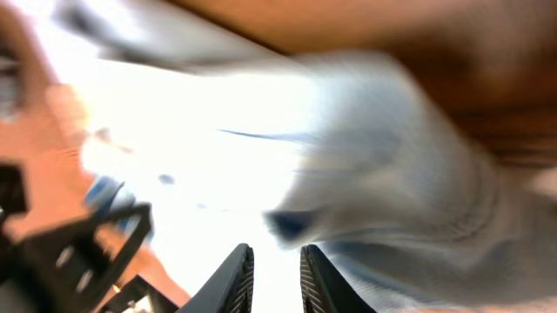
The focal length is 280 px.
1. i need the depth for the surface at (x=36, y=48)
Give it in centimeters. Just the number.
23.4
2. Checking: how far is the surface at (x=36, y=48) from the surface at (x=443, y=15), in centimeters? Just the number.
29.9
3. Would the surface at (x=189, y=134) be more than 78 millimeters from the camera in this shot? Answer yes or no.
yes
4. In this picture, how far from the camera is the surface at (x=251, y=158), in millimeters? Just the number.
123
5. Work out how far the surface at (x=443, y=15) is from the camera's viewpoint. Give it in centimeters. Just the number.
6.0
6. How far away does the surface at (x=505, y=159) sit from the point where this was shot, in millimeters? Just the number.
68
